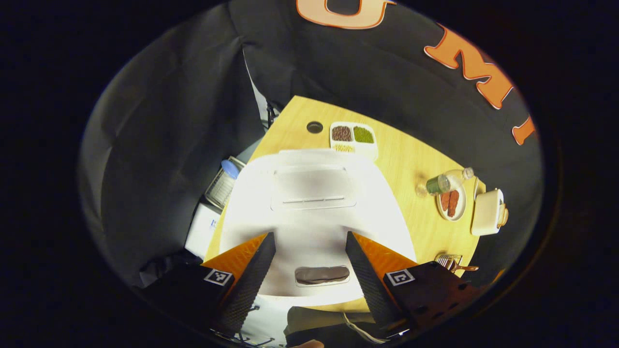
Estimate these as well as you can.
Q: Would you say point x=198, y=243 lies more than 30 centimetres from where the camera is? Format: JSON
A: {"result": true}
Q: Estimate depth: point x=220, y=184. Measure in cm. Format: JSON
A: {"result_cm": 103.0}
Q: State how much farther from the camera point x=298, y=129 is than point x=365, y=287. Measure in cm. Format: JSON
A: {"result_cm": 42.4}
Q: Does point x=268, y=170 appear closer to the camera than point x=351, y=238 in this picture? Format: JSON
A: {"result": false}
